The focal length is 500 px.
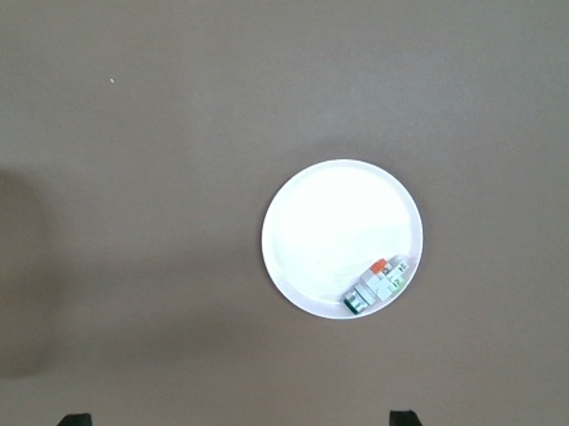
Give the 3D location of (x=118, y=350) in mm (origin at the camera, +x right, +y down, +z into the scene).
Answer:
(-203, 168, 600)

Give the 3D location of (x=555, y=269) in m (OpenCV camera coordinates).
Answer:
(0.323, 0.068, 0.598)

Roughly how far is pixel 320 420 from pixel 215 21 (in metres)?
0.489

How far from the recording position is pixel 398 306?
0.599 metres

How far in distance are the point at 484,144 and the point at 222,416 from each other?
45.3cm

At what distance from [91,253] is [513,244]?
502mm

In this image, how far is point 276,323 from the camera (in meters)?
0.599

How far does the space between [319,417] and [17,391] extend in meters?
0.377

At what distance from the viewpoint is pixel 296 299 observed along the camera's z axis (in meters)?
0.583

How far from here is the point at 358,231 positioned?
1.937 ft

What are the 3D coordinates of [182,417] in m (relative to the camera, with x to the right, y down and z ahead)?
(-0.127, 0.255, 0.608)

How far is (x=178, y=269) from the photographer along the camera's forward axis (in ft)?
1.947

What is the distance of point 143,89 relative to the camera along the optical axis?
1.890ft

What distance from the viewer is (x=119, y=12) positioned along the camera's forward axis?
56.9 cm

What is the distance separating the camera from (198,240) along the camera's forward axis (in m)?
0.591

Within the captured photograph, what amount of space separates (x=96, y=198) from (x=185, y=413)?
0.285 metres

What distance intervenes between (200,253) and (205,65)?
0.708ft

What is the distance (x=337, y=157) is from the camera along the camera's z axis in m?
0.585
